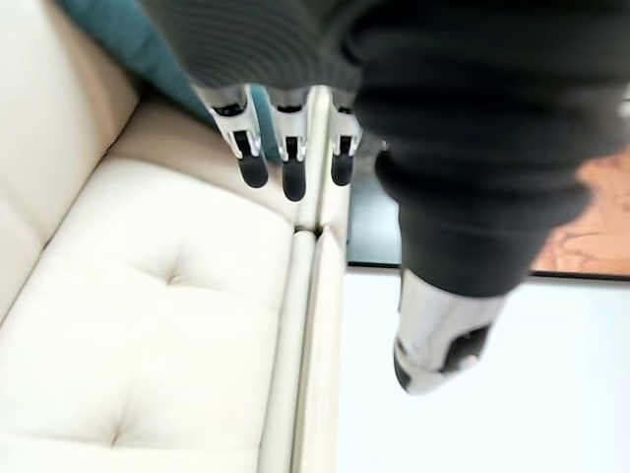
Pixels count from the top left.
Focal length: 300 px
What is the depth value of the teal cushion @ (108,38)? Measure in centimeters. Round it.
Close to 44 centimeters.

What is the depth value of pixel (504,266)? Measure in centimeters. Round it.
Close to 8 centimeters.

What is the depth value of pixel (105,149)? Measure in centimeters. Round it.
Close to 51 centimeters.

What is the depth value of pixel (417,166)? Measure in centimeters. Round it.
Close to 7 centimeters.

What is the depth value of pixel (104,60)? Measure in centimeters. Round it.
Close to 50 centimeters.

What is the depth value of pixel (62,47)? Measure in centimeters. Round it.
Close to 41 centimeters.

